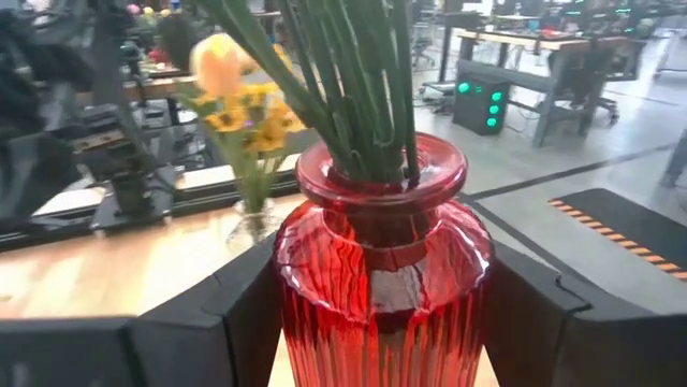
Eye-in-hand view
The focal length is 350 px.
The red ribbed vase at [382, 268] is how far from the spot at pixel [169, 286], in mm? 493 millimeters
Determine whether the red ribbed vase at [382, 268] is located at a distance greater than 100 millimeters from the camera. No
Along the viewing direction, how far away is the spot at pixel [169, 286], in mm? 482 millimeters
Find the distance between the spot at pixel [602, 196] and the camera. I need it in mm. 2227 millimeters
